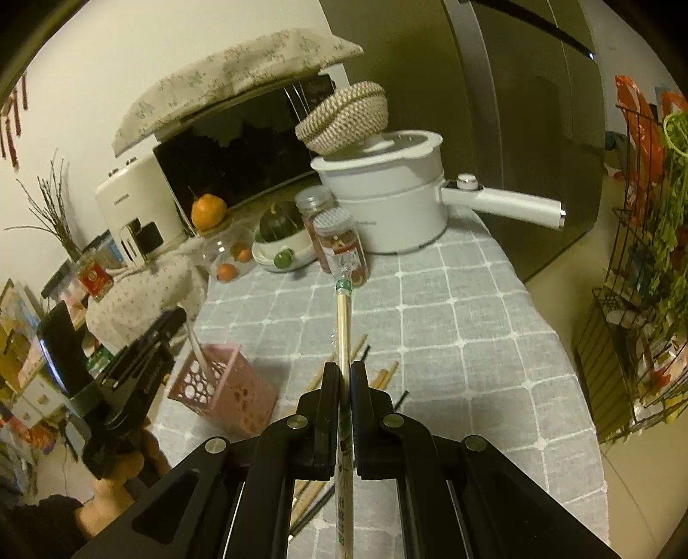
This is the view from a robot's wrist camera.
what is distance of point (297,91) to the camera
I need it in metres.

Approximately 0.457 m

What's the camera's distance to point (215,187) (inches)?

Approximately 20.6 in

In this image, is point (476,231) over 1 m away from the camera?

No

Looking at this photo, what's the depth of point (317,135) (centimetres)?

Approximately 38.0 cm

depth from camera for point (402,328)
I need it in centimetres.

Approximately 34.4 cm

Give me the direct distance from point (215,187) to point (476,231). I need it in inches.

Approximately 22.5 in

